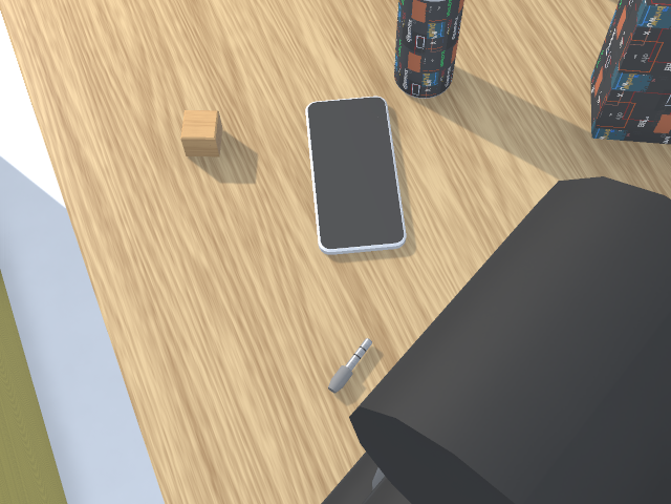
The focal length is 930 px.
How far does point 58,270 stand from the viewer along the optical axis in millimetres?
1463

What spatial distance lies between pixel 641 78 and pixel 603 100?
4.8cm

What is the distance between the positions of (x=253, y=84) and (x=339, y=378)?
29.4 cm

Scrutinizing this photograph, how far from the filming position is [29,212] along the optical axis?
4.958 ft

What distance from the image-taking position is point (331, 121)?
2.668 ft

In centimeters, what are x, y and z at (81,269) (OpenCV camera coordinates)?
(-40.1, 2.7, 146.3)

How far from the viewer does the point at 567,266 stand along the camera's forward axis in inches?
9.41

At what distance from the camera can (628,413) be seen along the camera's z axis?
0.723 ft

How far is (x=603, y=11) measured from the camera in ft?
2.87

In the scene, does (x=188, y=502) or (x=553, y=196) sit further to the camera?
(x=188, y=502)

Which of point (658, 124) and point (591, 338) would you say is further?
point (658, 124)

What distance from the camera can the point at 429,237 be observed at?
30.28 inches

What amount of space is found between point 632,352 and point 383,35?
68.1 centimetres

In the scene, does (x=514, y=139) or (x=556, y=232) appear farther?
(x=514, y=139)

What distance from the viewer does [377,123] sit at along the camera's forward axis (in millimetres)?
811

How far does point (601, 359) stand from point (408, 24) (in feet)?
1.86

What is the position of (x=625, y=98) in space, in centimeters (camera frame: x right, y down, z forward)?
(23.6, -12.5, 75.4)

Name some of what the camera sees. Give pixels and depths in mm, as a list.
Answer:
- plug [347, 369]: 708 mm
- phone [354, 175]: 788 mm
- block [201, 133]: 784 mm
